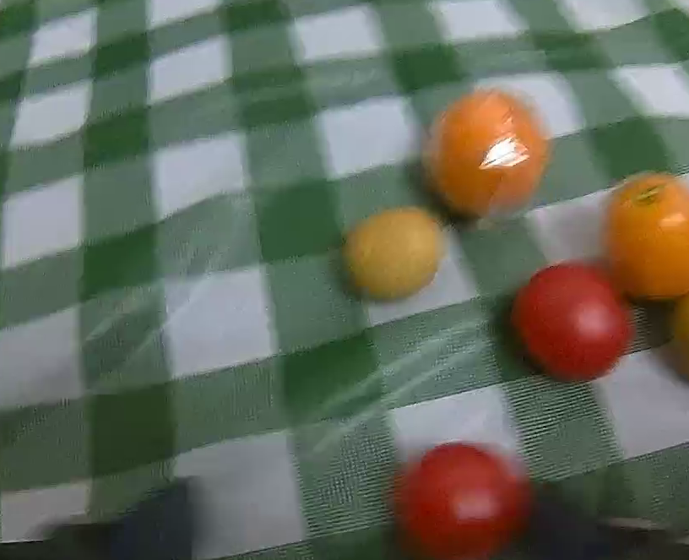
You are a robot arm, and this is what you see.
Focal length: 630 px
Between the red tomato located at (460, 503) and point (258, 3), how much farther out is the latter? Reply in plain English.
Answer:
The distance from the camera to point (258, 3) minus the distance to the red tomato located at (460, 503) comes out to 12.7 cm.
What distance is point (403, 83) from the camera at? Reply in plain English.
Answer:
The estimated depth of point (403, 83) from the camera is 23.0 cm.
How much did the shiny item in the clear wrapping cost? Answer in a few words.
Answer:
Can't tell from the photo.
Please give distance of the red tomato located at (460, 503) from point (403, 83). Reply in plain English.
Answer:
The vector from the red tomato located at (460, 503) to point (403, 83) has a length of 15.7 cm.
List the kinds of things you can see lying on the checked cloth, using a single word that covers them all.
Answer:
Produce
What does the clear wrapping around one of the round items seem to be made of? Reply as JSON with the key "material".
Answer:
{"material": "plastic"}
